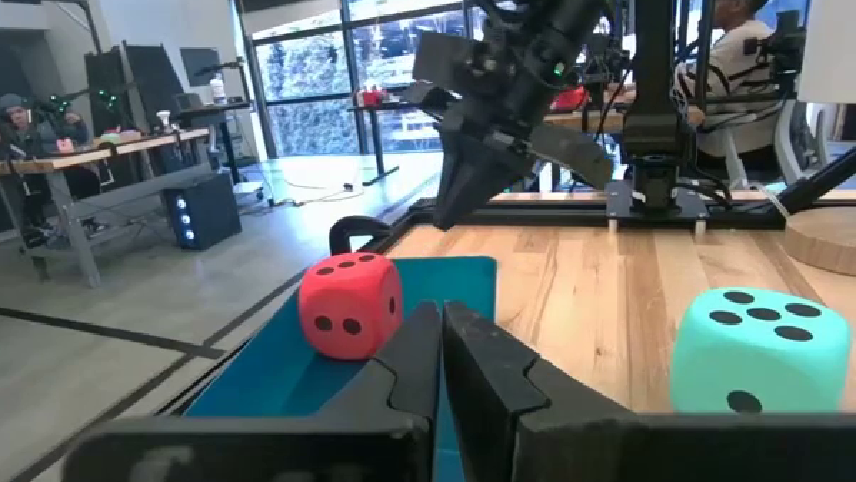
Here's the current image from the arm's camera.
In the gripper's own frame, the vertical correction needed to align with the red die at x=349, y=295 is 5.1 inches down.
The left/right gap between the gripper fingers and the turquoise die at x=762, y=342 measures 7.7 inches to the right.
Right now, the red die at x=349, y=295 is 11.8 inches from the gripper tips.
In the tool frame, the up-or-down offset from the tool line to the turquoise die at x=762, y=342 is 3.6 inches down.
